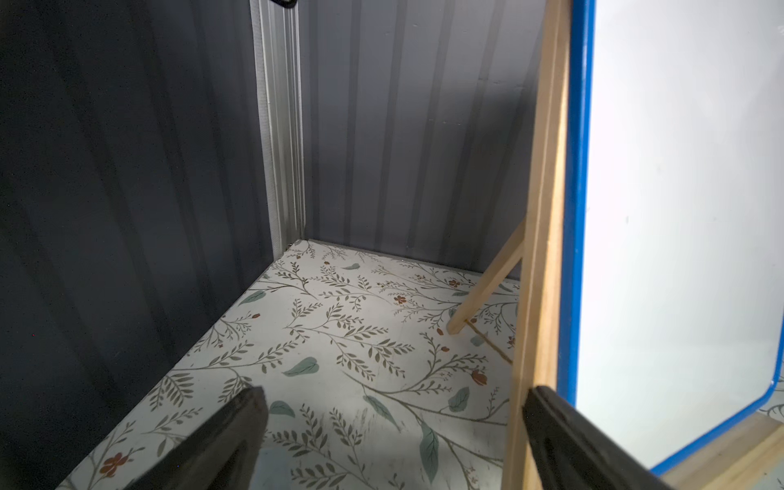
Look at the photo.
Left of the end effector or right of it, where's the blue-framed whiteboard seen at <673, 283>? Right, I think.
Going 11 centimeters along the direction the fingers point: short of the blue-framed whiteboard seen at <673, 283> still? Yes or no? No
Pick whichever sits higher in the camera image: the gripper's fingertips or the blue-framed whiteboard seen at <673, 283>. In the camera image, the blue-framed whiteboard seen at <673, 283> appears higher than the gripper's fingertips.
